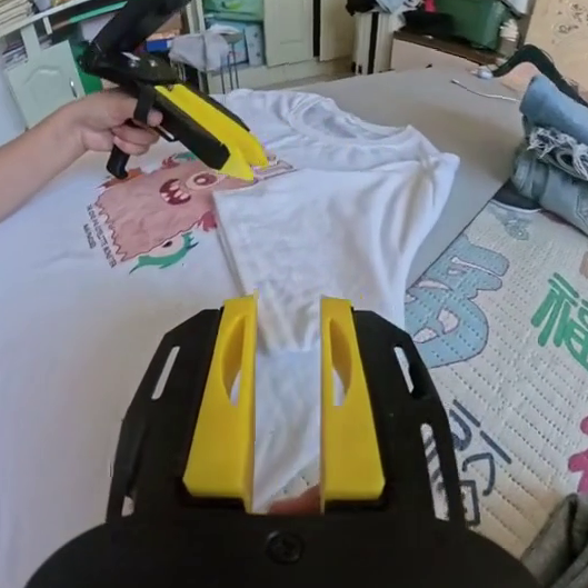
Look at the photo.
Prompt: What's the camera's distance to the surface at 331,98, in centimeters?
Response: 61.9 centimeters

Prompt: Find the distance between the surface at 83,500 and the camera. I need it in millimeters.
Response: 168 millimeters

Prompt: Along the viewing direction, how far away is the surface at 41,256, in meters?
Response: 0.319 meters

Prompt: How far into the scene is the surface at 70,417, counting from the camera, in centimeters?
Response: 20.6 centimeters

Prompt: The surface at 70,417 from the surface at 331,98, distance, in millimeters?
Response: 727 millimeters

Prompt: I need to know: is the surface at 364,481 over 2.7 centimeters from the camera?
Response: yes

